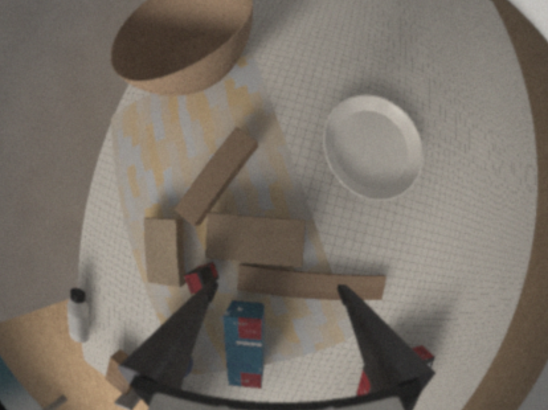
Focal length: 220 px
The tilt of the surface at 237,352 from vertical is 90°.
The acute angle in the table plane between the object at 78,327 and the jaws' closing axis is 75°.
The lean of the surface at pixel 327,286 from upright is 90°.
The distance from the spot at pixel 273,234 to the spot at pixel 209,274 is 0.088 m.
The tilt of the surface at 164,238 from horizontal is 0°.
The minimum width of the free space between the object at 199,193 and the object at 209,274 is 0.049 m.
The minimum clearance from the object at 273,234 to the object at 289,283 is 0.008 m.
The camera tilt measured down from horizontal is 87°.
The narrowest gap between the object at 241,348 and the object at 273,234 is 0.058 m.
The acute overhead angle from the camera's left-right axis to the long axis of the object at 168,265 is 89°.
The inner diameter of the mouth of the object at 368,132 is 0.138 m.
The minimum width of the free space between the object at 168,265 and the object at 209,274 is 0.021 m.
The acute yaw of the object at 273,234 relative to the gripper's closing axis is 3°.
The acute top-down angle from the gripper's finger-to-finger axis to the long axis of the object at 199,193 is 55°.
